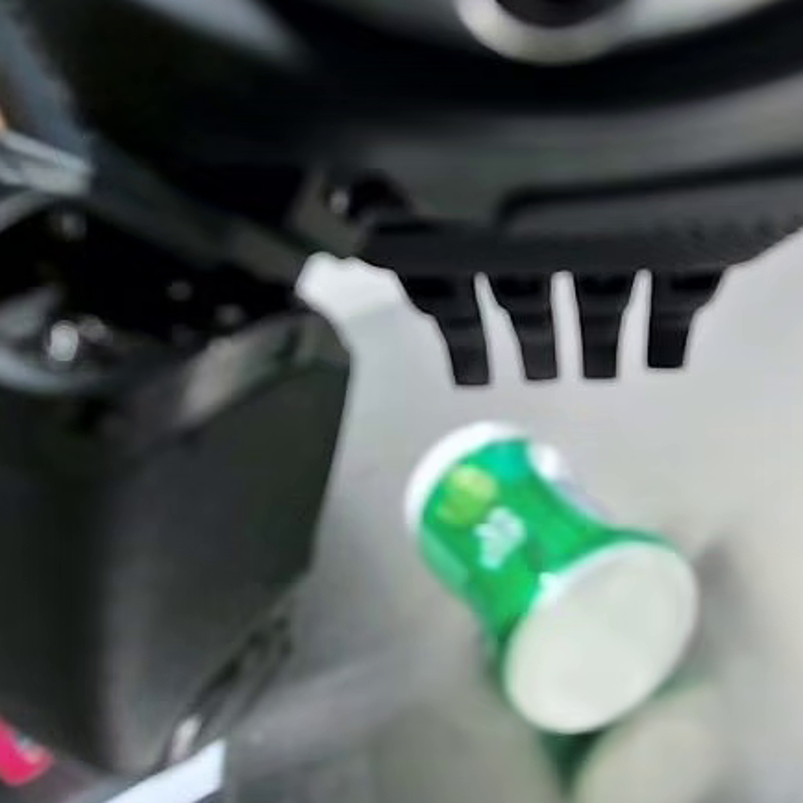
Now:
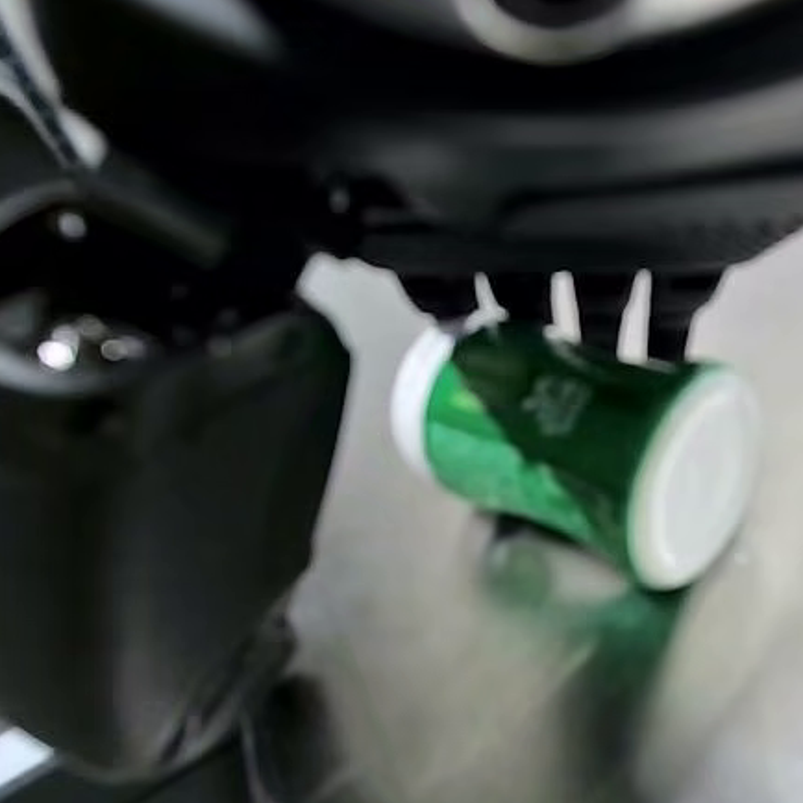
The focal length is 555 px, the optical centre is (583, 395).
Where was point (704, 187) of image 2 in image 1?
on the gripper
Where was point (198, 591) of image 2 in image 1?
on the gripper
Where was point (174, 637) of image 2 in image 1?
on the gripper
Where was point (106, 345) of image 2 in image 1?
on the gripper
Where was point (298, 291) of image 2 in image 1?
on the gripper
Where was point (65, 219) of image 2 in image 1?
on the gripper
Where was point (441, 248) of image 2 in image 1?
on the gripper
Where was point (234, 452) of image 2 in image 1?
on the gripper
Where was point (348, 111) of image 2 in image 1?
on the gripper
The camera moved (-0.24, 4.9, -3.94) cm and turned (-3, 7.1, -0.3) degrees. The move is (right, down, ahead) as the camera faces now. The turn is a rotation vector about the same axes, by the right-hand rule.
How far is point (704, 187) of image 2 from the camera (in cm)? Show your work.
In image 1: it moves with the camera, so can't triangulate
Depth ≈ 5.3 cm
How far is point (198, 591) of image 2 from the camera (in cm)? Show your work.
In image 1: it moves with the camera, so can't triangulate
Depth ≈ 6.9 cm
